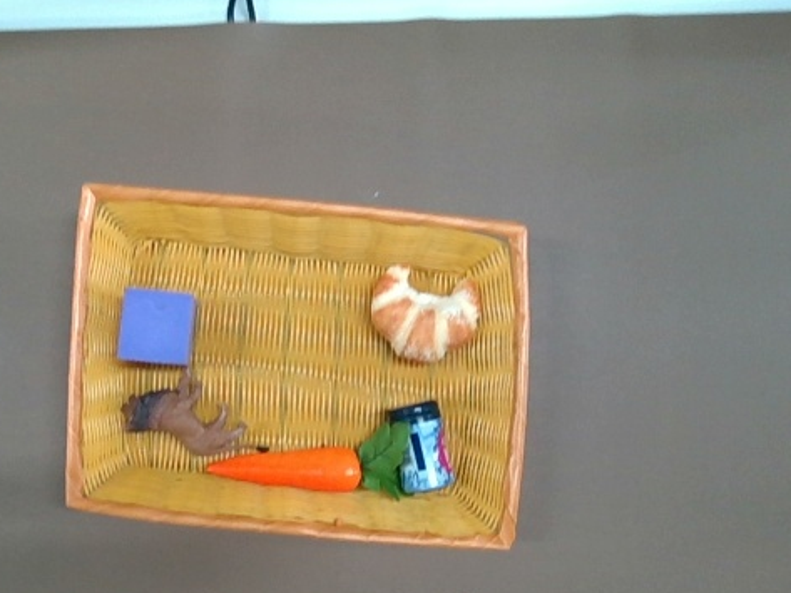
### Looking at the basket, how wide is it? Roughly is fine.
15 inches

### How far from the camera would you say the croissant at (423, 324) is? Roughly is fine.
23 inches

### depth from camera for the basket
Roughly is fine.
25 inches

